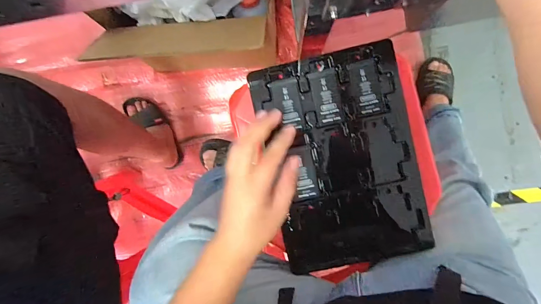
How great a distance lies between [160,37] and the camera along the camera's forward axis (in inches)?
24.76

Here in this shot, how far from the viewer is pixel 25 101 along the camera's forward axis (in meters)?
0.494

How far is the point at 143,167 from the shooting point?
1.000 meters

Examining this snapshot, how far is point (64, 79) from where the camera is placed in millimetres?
896

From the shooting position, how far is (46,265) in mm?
405

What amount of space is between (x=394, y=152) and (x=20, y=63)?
1.231 metres

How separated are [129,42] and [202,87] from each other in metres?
0.342

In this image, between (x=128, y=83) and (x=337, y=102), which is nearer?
(x=337, y=102)

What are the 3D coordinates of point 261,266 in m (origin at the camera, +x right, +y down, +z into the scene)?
(-0.015, 0.177, 0.464)

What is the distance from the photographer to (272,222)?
30.6 cm

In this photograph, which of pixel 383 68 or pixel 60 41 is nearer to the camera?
pixel 383 68

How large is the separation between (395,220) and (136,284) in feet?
1.358

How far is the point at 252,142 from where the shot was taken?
0.302 metres

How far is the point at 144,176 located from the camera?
999 mm

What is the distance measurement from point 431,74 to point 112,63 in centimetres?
83.9

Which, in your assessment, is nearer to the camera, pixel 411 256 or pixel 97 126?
pixel 411 256

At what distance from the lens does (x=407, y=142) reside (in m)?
0.466

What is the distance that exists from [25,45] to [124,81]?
0.444 metres

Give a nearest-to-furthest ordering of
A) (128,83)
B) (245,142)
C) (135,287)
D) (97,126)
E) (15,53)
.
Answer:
(245,142)
(135,287)
(97,126)
(128,83)
(15,53)

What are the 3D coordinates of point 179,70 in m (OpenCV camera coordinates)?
(-0.274, -0.245, 0.906)

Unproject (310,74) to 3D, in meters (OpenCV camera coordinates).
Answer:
(0.062, -0.121, 0.469)

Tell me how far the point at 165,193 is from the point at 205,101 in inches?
12.91

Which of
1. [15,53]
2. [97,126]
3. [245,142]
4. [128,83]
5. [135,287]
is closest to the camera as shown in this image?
[245,142]
